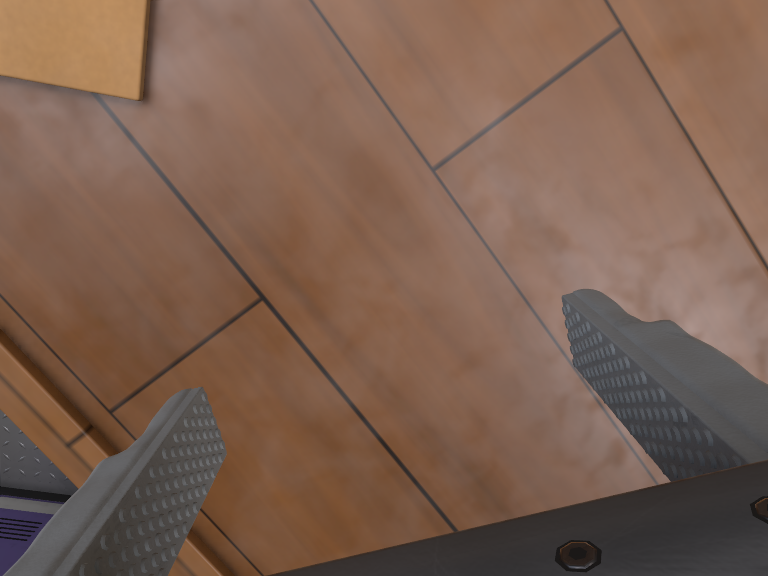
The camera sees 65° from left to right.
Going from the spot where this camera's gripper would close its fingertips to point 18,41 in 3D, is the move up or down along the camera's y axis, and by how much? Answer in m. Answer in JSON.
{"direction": "up", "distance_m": 0.173}

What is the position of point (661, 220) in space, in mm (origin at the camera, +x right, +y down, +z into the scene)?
(180, -44, 389)

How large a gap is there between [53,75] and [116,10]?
0.180ft

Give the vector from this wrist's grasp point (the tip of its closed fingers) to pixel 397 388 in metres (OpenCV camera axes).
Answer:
(0.008, 0.043, 0.233)

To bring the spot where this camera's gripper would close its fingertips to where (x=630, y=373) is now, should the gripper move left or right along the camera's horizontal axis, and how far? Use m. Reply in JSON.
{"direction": "right", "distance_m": 0.052}

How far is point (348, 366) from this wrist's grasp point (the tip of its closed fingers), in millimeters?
232

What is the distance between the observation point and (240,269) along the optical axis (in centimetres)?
39.6

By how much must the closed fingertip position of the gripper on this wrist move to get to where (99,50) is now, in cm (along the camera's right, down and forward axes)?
(-17.0, -16.8, 17.2)

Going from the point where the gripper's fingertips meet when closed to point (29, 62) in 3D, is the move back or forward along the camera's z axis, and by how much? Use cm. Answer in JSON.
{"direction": "forward", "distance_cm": 17.4}

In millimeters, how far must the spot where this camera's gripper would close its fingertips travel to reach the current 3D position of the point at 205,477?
60

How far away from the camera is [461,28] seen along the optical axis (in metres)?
0.360

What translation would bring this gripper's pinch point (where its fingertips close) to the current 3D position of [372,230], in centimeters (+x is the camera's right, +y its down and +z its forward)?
(-0.9, -6.4, 20.6)

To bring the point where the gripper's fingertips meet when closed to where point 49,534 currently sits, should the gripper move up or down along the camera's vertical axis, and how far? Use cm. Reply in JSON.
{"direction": "down", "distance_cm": 2.2}

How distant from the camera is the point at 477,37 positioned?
0.361 m

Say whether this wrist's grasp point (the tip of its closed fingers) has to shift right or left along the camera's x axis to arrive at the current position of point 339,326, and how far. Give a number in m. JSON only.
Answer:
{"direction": "left", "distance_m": 0.032}

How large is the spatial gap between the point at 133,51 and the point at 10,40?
0.072 metres

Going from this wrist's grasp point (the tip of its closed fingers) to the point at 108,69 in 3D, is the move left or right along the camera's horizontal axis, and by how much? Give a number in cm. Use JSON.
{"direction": "left", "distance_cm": 16.6}

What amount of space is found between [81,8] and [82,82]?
4.1 cm

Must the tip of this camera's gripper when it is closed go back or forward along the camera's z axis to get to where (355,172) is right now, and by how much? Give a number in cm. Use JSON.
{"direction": "forward", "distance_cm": 19.7}

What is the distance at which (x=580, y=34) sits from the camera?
36.1cm
